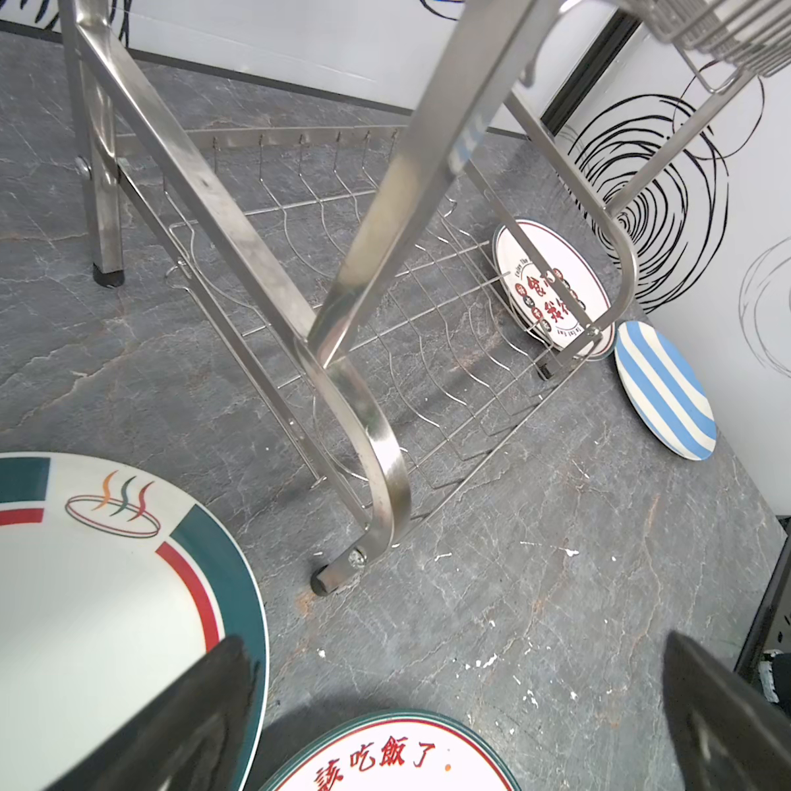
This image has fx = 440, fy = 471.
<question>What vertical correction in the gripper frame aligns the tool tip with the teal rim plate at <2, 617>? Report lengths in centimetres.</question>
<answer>down 7.8</answer>
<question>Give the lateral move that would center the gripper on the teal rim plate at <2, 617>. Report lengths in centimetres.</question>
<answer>left 19.8</answer>
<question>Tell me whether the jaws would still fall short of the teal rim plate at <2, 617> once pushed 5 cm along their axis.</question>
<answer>Yes.</answer>
